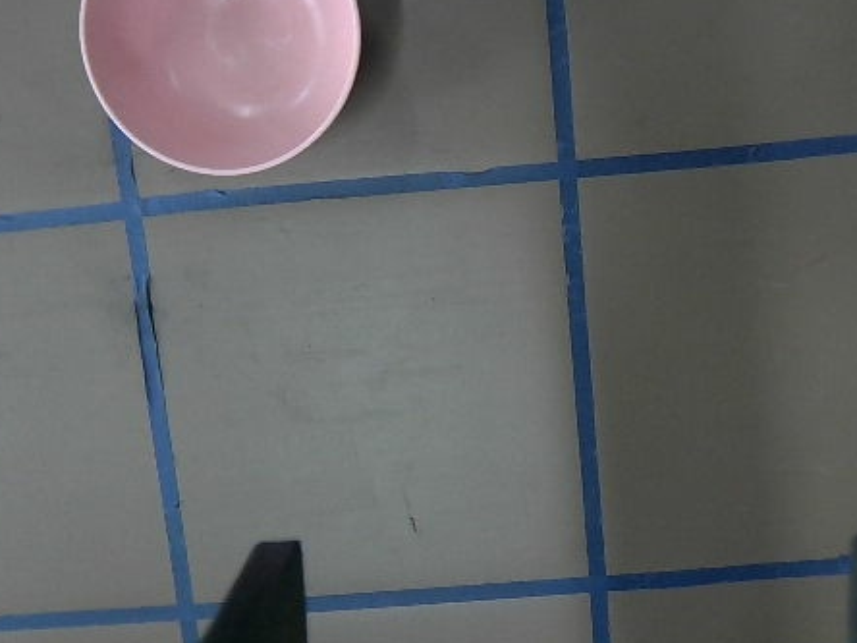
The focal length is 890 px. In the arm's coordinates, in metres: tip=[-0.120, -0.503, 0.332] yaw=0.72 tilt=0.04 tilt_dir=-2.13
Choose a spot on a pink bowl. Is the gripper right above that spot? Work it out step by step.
Pink bowl: at (219, 12)
Where the gripper would land: (544, 272)
Gap right in the image ≈ -0.171 m
Gap up in the image ≈ 0.140 m
Image right, in the arm's axes = (cos(yaw), sin(yaw)) = (cos(0.72), sin(0.72)) = (0.752, 0.659)
Image up, in the arm's axes = (-sin(yaw), cos(yaw)) = (-0.659, 0.752)
Move = gap right × image right + gap up × image up = -0.171 × (0.752, 0.659) + 0.140 × (-0.659, 0.752) = (-0.221, -0.007) m
Target = tip + move = (-0.120, -0.503) + (-0.221, -0.007) = (-0.341, -0.510) m
Length of the move = √((-0.221)² + (-0.007)²) = 0.221 m
Lined up (within 0.02 m)? 0.221 ≥ 0.02, so no
